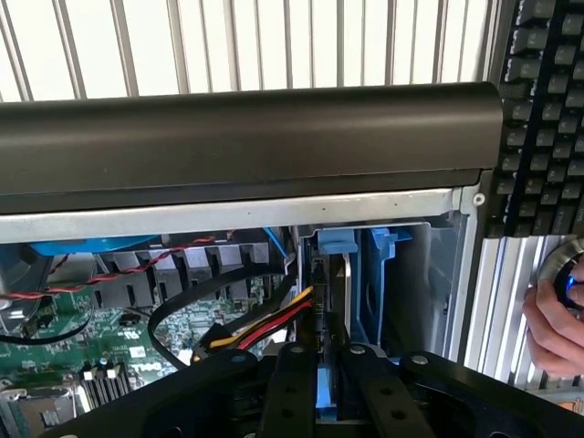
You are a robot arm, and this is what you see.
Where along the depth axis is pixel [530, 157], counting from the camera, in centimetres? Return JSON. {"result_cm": 27.9}
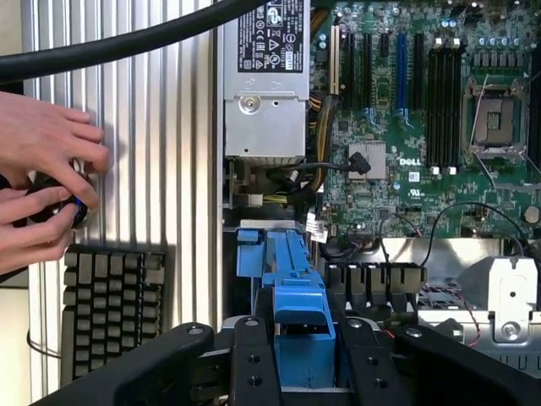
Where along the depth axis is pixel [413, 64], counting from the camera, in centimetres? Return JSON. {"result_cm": 39.7}
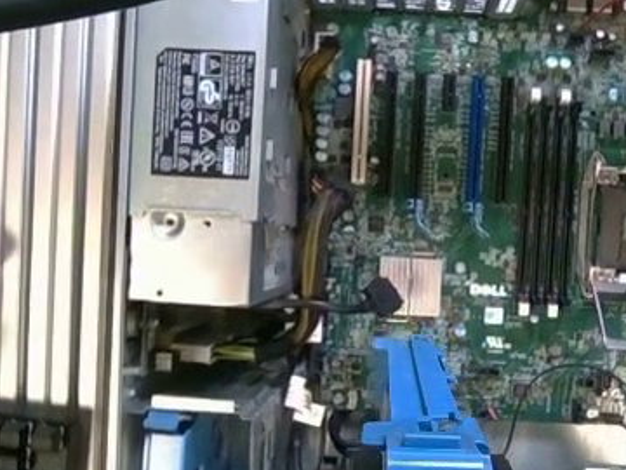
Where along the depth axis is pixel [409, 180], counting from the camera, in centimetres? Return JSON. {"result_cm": 48.4}
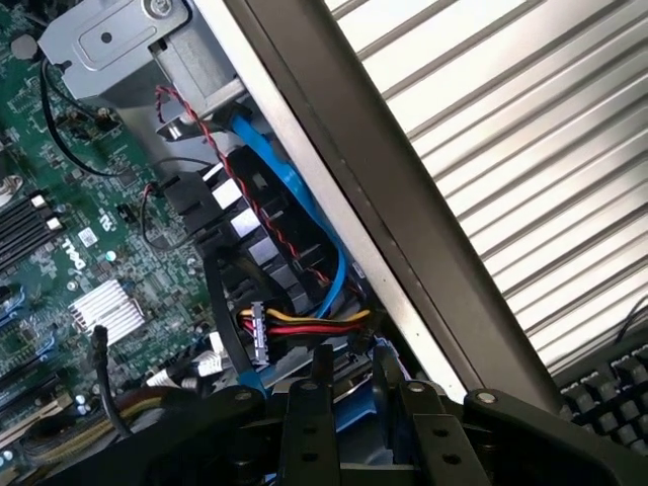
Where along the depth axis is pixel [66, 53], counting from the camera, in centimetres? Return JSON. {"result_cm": 23.2}
